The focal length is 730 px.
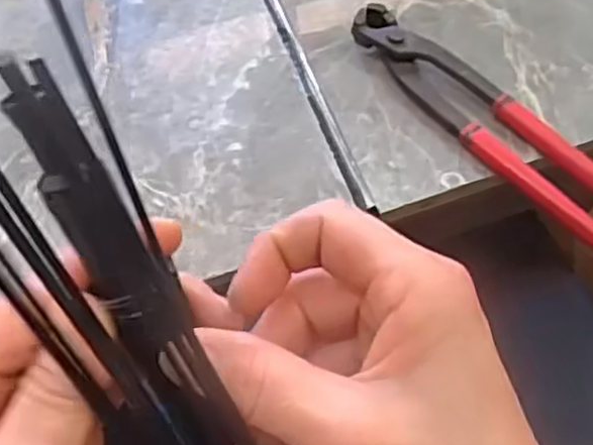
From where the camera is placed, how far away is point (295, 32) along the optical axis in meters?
0.432

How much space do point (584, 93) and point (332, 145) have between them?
5.70 inches

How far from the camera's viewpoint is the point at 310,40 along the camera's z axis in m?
0.429

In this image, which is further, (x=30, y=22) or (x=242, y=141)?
(x=30, y=22)

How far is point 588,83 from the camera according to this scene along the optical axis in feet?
1.316

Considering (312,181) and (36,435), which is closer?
(36,435)

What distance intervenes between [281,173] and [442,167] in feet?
0.279

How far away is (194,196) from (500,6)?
21.2 cm

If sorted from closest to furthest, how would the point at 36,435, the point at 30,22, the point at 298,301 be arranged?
the point at 36,435 → the point at 298,301 → the point at 30,22

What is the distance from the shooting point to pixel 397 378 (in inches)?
8.06

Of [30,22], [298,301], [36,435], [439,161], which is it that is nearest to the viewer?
[36,435]

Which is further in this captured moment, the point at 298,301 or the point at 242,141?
the point at 242,141

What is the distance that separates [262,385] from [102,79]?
0.894ft

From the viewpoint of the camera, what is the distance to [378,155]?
1.273 ft

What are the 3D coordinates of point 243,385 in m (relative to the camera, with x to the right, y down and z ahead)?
(-0.015, 0.047, 0.206)

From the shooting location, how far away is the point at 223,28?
1.438ft

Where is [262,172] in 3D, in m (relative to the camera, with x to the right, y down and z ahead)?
(-0.017, -0.026, 0.390)

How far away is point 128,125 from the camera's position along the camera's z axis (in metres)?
0.415

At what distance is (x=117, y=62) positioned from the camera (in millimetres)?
432

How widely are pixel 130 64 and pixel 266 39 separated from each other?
0.076 m

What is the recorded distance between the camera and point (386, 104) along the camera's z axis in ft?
1.327

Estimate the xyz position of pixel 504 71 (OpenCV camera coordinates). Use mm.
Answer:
(117, -85, 406)

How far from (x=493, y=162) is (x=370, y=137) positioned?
68 millimetres
